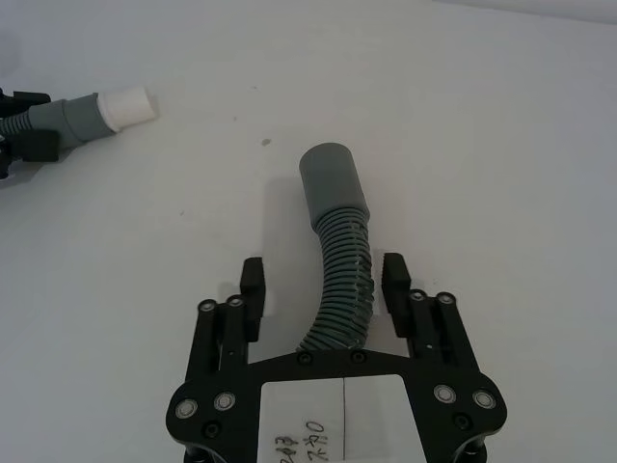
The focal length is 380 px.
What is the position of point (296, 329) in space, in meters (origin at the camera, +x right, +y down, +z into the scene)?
(-0.006, 0.045, 0.175)

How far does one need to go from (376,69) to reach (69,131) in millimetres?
191

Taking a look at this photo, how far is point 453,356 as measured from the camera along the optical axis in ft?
0.42

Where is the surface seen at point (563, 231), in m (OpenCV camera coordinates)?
(0.126, 0.000, 0.187)

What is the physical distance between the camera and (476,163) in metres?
0.21

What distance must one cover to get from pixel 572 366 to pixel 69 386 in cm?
22.2

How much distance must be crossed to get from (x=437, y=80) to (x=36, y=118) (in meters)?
0.24

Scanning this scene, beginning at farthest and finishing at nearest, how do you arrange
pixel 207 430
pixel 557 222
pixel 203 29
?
pixel 203 29
pixel 557 222
pixel 207 430

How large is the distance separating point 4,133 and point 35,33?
0.13m

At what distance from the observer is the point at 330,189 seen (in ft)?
0.56

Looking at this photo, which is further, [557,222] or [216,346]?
[557,222]

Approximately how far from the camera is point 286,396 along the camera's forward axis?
105 millimetres

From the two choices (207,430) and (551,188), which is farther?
(551,188)

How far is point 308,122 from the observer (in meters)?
0.23

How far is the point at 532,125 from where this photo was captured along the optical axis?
0.22 meters

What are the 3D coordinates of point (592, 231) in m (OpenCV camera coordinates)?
(0.140, 0.000, 0.186)

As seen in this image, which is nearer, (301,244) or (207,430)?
(207,430)

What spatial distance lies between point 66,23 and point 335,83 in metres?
0.22

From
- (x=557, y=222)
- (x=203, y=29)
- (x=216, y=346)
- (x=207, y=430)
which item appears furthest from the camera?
(x=203, y=29)

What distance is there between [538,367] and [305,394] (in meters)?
0.11

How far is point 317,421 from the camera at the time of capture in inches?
3.84

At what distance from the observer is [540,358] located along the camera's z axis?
6.33 inches

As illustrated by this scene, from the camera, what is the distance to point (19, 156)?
0.691 ft
